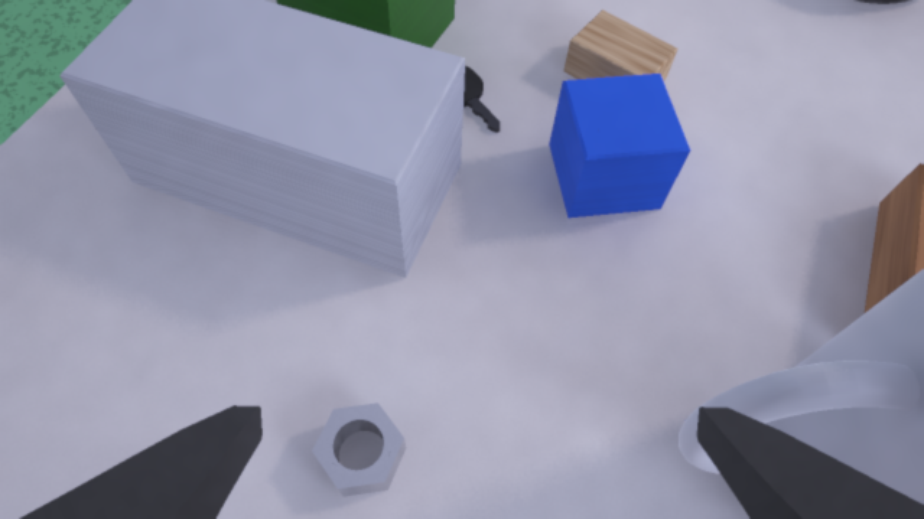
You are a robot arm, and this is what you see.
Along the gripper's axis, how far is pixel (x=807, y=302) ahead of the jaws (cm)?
11.8

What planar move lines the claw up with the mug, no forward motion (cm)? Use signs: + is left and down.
(-7.7, -0.9)

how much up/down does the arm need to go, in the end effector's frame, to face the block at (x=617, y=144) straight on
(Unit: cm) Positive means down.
-5.2

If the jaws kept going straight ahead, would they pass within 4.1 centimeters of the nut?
no

